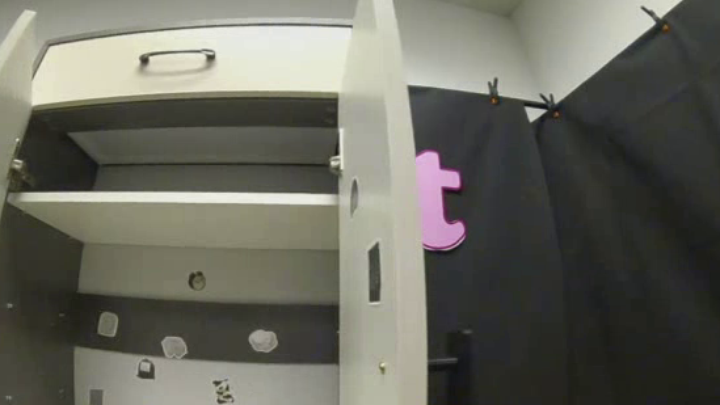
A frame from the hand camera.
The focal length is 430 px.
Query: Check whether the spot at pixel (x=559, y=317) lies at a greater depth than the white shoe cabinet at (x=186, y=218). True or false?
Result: true
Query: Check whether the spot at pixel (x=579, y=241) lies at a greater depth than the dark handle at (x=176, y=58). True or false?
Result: true
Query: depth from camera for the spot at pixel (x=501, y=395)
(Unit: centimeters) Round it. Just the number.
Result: 88
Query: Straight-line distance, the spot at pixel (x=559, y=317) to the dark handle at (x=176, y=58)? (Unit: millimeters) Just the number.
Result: 1106
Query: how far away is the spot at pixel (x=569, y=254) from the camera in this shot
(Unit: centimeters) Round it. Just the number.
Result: 108
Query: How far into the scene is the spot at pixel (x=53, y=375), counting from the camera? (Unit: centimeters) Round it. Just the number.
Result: 54
